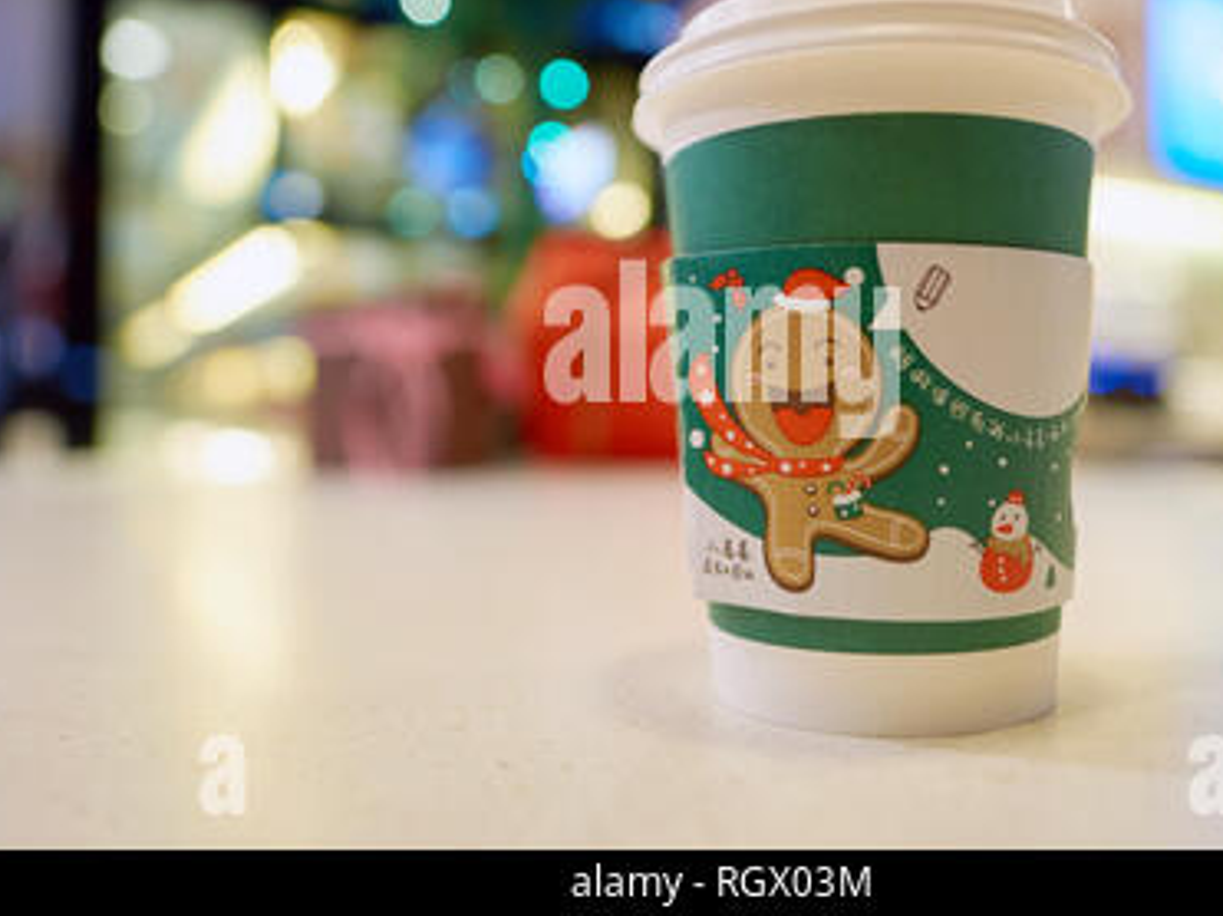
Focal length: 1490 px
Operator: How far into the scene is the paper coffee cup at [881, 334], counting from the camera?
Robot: 272 millimetres
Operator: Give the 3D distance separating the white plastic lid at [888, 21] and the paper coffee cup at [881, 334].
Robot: 57 millimetres
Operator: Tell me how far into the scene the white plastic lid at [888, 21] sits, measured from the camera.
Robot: 271 millimetres
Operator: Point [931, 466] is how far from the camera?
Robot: 272 millimetres
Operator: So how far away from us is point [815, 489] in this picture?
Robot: 275 millimetres
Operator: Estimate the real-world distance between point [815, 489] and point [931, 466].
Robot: 22 millimetres
